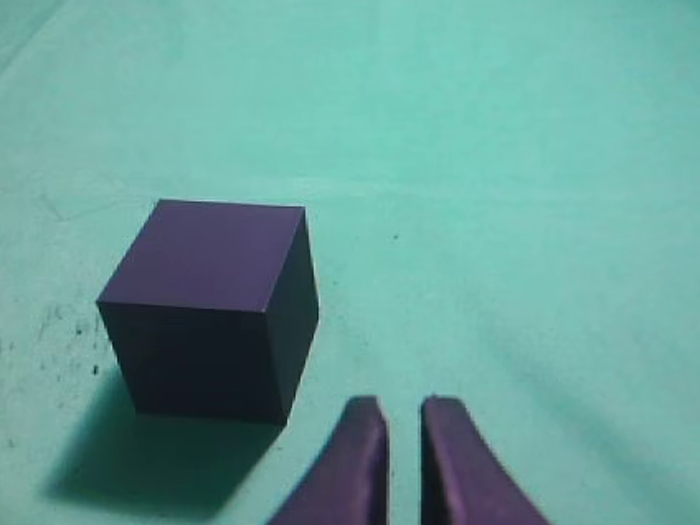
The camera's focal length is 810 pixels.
The spot at (x=179, y=104) is at a depth of 461mm.
The estimated depth of the spot at (x=30, y=418) from the camera is 288mm.
The distance between the lens and the cube block @ (x=210, y=307) is 253mm.
From where the picture was taken, the spot at (x=641, y=55) is about 495mm away.
Measured in 3D, the distance from the spot at (x=179, y=104) to the cube block @ (x=210, y=307) is 239mm.
The 3D distance between the spot at (x=471, y=291) and the spot at (x=685, y=169) comes to 152mm.
Judging by eye, the spot at (x=685, y=169) is 395mm from the camera.
